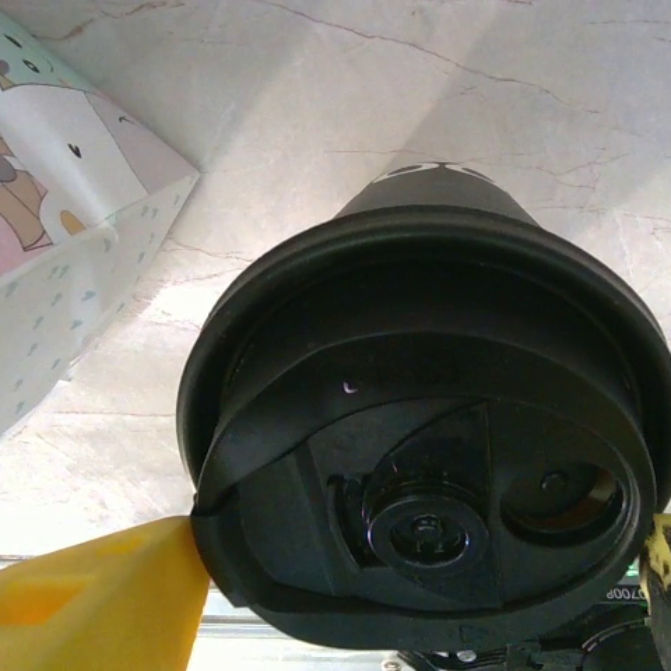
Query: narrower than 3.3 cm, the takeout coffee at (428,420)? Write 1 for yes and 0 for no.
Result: 0
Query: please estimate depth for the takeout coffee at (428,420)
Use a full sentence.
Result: Along the camera's viewing axis, the takeout coffee at (428,420) is 7.2 cm out.
